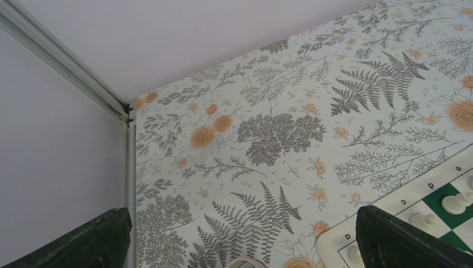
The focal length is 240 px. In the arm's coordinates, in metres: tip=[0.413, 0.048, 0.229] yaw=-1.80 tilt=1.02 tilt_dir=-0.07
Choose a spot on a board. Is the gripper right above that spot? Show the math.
Board: at (416, 199)
Spot straight below the gripper: (290, 263)
Offset right in the picture ≈ 0.147 m
Offset up in the picture ≈ 0.060 m
Picture right, in the arm's axes = (cos(yaw), sin(yaw)) = (cos(-1.80), sin(-1.80)) = (-0.227, -0.974)
Picture up, in the arm's axes = (-sin(yaw), cos(yaw)) = (0.974, -0.227)
Move = offset right × picture right + offset up × picture up = 0.147 × (-0.227, -0.974) + 0.060 × (0.974, -0.227) = (0.025, -0.157) m
Goal = tip + move = (0.413, 0.048) + (0.025, -0.157) = (0.438, -0.109) m
Distance to move = √(0.025² + (-0.157)²) = 0.159 m
Lined up (within 0.02 m)? 0.159 ≥ 0.02, so no
